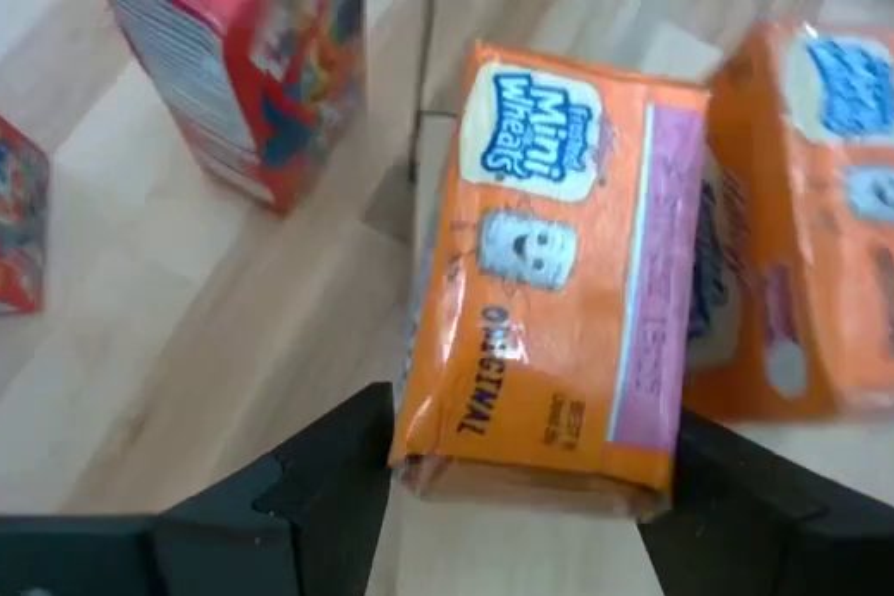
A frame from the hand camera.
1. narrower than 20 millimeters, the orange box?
No.
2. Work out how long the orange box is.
close to 71 millimeters
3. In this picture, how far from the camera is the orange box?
Around 82 millimeters.
